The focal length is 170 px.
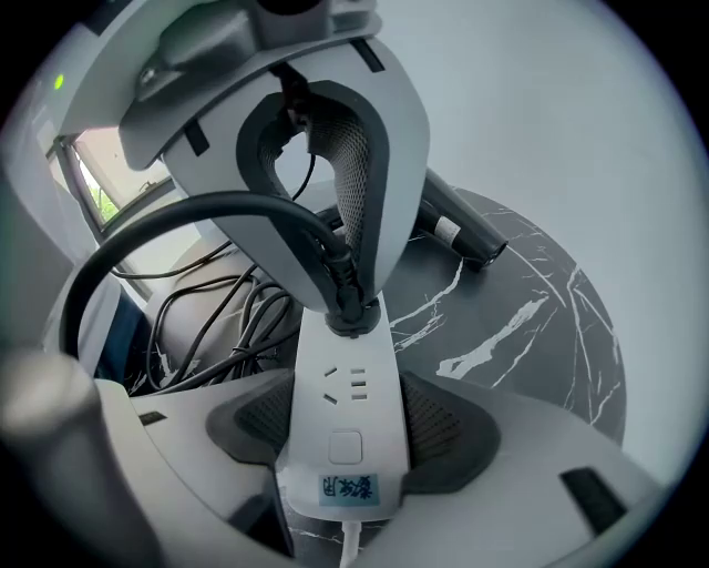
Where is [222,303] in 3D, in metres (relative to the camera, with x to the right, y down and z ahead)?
(-0.134, 0.017, 0.144)

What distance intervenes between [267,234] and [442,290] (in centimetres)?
15.0

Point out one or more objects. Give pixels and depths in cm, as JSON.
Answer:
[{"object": "white power strip", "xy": [343, 411], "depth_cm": 5.6}]

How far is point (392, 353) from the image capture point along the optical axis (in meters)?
0.072

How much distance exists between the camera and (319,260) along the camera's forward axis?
8.0 cm

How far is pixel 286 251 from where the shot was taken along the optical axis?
73mm

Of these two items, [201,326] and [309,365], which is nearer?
[309,365]

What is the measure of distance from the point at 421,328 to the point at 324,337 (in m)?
0.082

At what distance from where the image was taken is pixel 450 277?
15.9cm

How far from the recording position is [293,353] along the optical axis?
0.113 metres

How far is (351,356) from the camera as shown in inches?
2.80

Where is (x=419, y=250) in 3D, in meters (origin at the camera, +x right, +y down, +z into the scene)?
(0.081, -0.045, 0.193)

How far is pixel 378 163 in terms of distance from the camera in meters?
0.060

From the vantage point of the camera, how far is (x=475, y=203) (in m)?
0.311

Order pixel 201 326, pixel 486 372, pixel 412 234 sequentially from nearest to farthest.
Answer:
pixel 486 372 < pixel 201 326 < pixel 412 234

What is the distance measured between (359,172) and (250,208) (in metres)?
0.049

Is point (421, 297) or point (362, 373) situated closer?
point (362, 373)

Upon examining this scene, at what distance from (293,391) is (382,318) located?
0.204 ft
